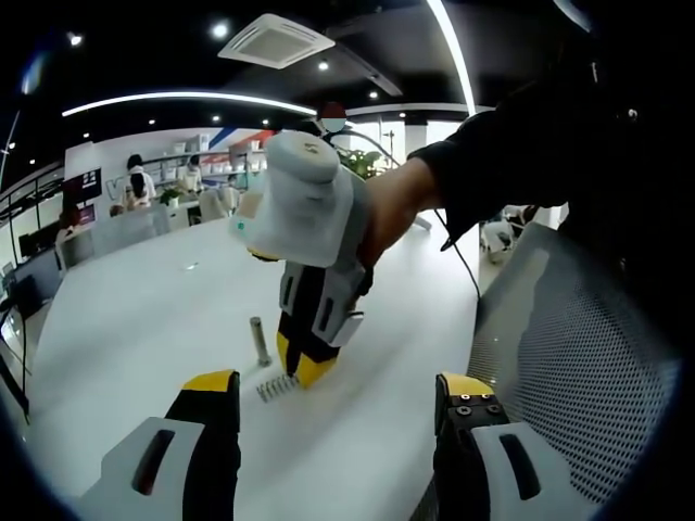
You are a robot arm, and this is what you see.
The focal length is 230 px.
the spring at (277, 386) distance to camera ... 196 mm
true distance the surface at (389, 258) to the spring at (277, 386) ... 404 mm
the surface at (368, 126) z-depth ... 5084 mm
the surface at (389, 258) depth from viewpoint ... 535 mm
